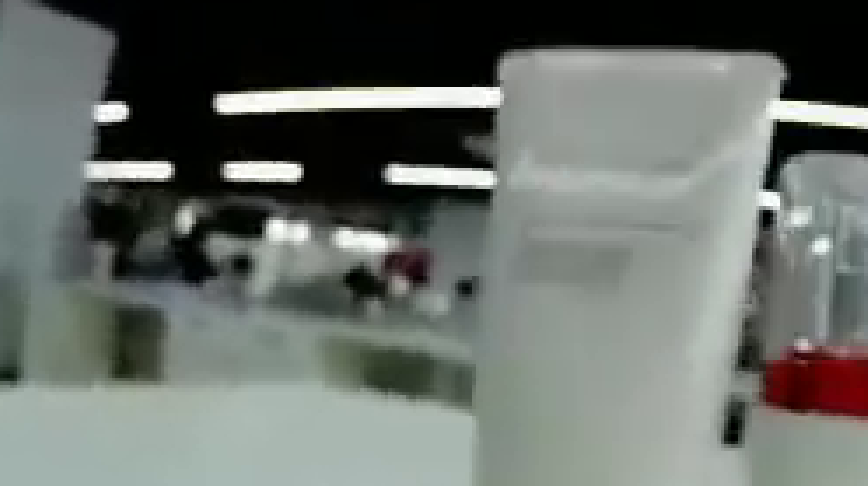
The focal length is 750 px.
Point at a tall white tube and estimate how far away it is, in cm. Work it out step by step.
Position in the image: (635, 155)
Opposite edges: (480, 332), (738, 353)
Size in pixels = sqrt((738 - 480)^2 + (353 - 332)^2) = 259 px
True size: about 4.8 cm
Distance from the camera = focal length * true size / size in pixels = 750 * 4.8 / 259 = 13.9 cm
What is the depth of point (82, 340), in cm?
318.1
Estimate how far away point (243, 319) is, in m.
2.79
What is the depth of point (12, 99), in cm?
328.7
